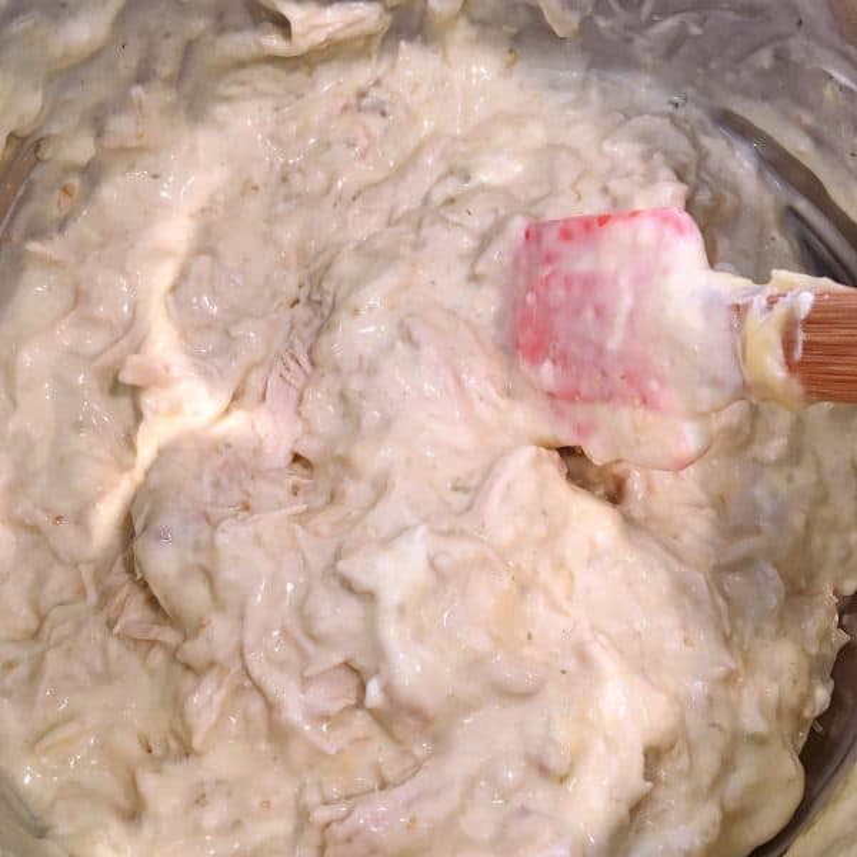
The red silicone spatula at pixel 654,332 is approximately 0.060 m in width.
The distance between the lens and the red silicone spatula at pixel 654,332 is 0.371 m.
